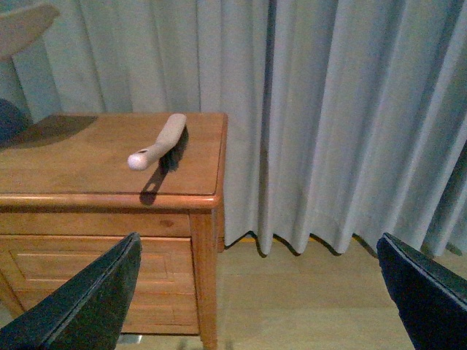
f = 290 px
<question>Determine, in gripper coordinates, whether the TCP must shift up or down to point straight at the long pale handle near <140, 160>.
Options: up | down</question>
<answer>down</answer>
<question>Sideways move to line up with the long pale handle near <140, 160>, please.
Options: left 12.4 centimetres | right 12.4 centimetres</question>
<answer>left 12.4 centimetres</answer>
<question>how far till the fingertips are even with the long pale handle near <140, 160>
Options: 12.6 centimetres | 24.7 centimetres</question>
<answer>24.7 centimetres</answer>
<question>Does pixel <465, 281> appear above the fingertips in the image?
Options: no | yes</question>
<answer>no</answer>
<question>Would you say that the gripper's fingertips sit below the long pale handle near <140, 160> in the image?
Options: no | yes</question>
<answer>yes</answer>
